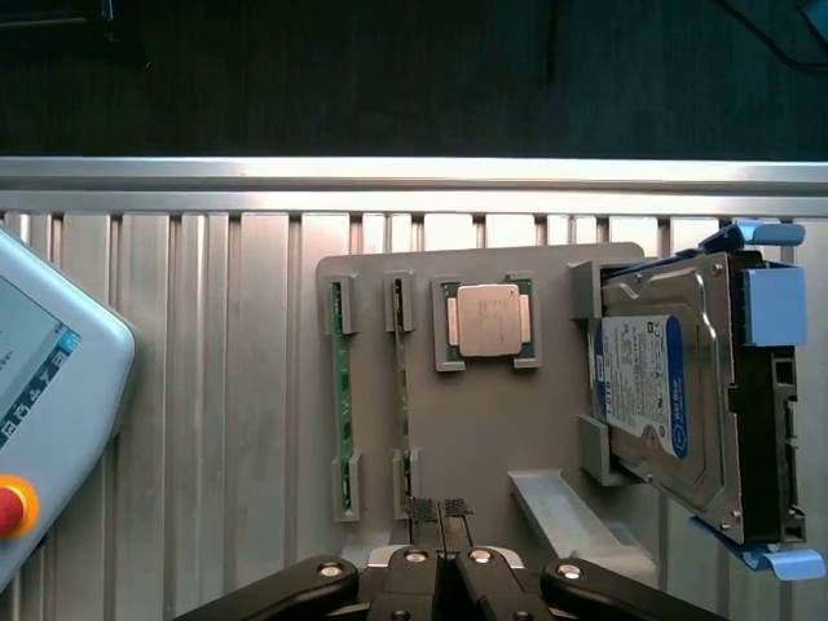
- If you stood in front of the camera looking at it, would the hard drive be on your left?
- yes
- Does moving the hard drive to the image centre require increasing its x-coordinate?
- no
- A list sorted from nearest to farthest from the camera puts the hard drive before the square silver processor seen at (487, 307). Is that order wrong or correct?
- correct
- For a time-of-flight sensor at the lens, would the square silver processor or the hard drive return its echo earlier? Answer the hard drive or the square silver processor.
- the hard drive
